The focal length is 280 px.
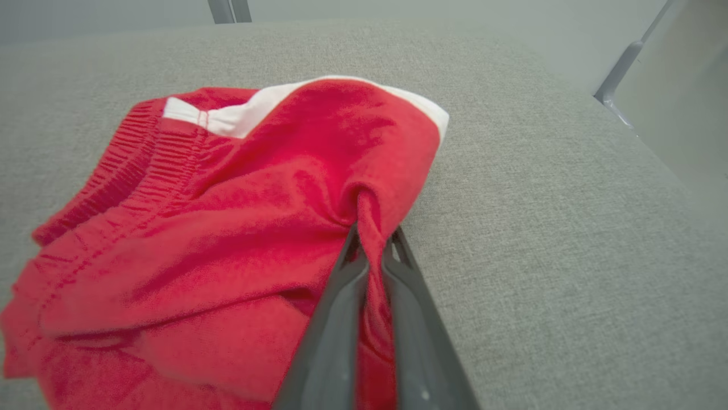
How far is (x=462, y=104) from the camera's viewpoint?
0.220 metres

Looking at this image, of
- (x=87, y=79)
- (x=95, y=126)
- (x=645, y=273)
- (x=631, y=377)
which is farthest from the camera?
(x=87, y=79)

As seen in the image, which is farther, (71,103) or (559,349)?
(71,103)

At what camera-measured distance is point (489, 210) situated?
15.9 centimetres

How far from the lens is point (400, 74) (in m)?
0.237

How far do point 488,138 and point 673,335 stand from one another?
0.143m

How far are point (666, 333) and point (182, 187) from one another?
24.5 centimetres

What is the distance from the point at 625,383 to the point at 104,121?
1.035 feet

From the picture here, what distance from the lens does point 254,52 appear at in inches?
9.64

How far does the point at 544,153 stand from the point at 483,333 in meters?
0.137

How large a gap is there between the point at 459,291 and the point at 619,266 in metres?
0.091

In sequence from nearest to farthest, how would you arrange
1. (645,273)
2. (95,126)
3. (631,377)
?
(631,377)
(645,273)
(95,126)

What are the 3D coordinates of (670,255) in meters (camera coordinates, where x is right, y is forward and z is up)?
(0.172, 0.148, -0.029)

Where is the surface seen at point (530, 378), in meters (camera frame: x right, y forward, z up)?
(0.068, 0.112, -0.071)

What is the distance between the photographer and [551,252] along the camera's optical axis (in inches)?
5.75

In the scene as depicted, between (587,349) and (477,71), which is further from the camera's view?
(477,71)

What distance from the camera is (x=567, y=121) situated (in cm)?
21.8

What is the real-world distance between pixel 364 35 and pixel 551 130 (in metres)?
0.199

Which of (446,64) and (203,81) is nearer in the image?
(203,81)

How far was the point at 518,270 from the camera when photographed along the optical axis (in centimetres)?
13.9

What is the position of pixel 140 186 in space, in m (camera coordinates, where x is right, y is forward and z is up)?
(-0.113, 0.140, 0.009)

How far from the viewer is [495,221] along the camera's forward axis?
15.5 cm

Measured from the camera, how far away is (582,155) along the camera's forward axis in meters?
0.193
